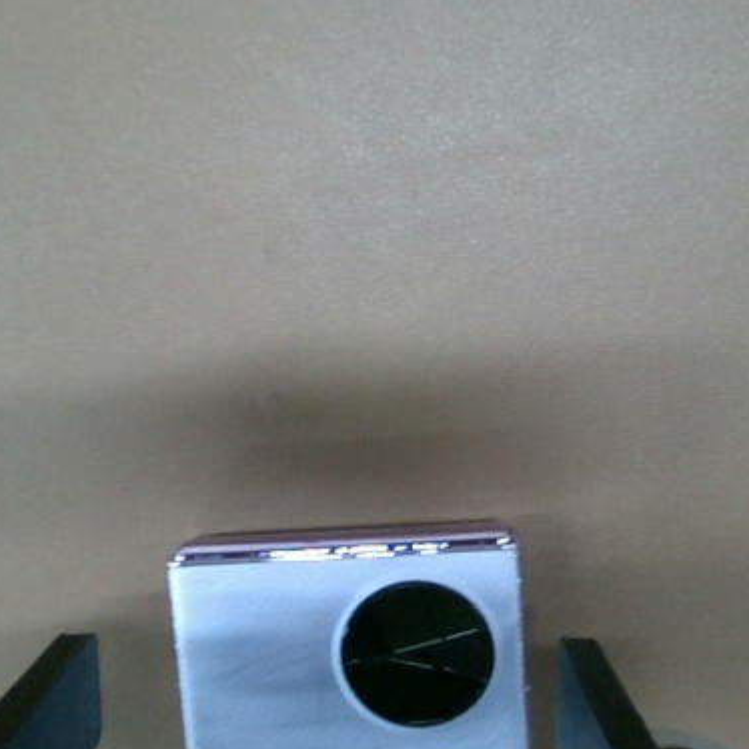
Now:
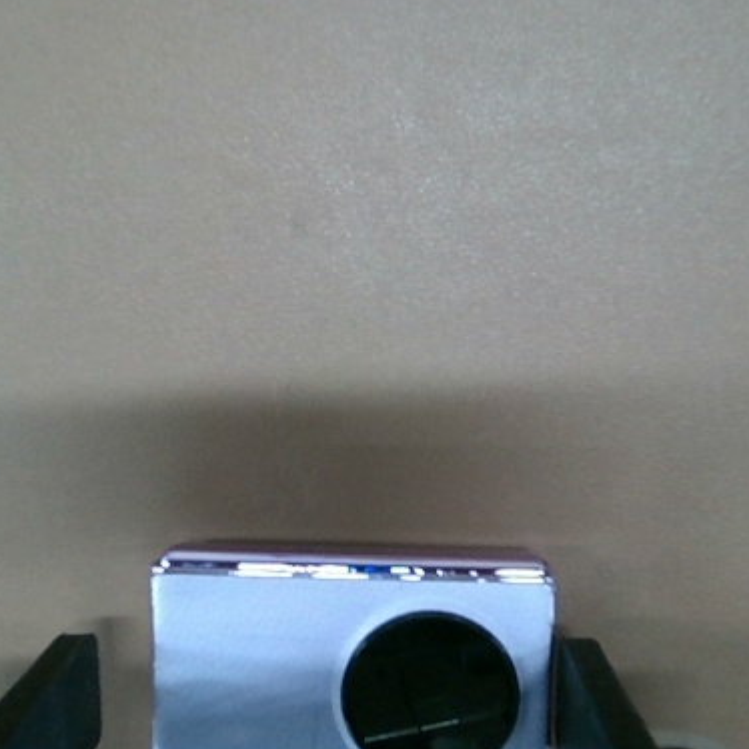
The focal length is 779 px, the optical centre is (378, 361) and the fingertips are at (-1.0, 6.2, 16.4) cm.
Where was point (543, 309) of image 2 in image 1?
[496, 306]
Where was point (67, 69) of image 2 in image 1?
[52, 130]
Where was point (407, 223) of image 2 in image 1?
[365, 241]
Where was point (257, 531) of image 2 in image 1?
[258, 522]
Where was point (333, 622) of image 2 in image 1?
[328, 597]
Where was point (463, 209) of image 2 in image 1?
[414, 225]
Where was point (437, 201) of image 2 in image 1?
[390, 219]
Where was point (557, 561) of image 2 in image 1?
[526, 527]
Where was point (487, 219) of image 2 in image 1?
[436, 232]
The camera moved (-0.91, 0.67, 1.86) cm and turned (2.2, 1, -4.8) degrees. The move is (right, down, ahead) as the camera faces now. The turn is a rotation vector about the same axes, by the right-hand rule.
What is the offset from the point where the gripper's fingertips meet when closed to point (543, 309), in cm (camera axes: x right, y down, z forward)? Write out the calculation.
In image 1: (496, 306)
Lens distortion: small
Corrected for the turn = (496, 306) rotated by (-2.2, -1, 4.8) degrees = (485, 346)
Disparity in x = 485 - 543 = -58 px
Pixels from centre = 485 - 378 = 107 px
Depth = (focal length * move right - pixels from centre * move ahead) / disparity = (779 * (-0.91) - 107 * 1.86) / (-58) = (-708.89 - 199.02) / (-58) = -907.91 / (-58) = 15.7 cm
Right of the camera = (x - centre x) * depth / focal length = (543 - 378) * 15.7 / 779 = 3.3 cm
Down from the camera = (y - centre y) * depth / focal length = (309 - 361) * 15.7 / 779 = -1.0 cm
From the fingertips = (right, down, depth) - fingertips = (3.3, -1.0, 15.7) - (-1.0, 6.2, 16.4) = (4.3, -7.2, -0.7) cm
Would closing now pinch that exact spot? no
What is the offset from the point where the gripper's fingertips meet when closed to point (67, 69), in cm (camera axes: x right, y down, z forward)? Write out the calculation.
In image 1: (52, 130)
Lens distortion: small
Corrected for the turn = (52, 130) rotated by (-2.2, -1, 4.8) degrees = (59, 134)
Disparity in y = 134 - 69 = 65 px
Pixels from centre = 134 - 361 = -227 px
Depth = (focal length * move down - pixels from centre * move ahead) / disparity = (779 * 0.67 - (-227) * 1.86) / 65 = (521.93 - (-422.22)) / 65 = 944.15 / 65 = 14.5 cm
Right of the camera = (x - centre x) * depth / focal length = (67 - 378) * 14.5 / 779 = -5.8 cm
Down from the camera = (y - centre y) * depth / focal length = (69 - 361) * 14.5 / 779 = -5.4 cm
From the fingertips = (right, down, depth) - fingertips = (-5.8, -5.4, 14.5) - (-1.0, 6.2, 16.4) = (-4.8, -11.6, -1.9) cm
Would closing now pinch that exact spot? no
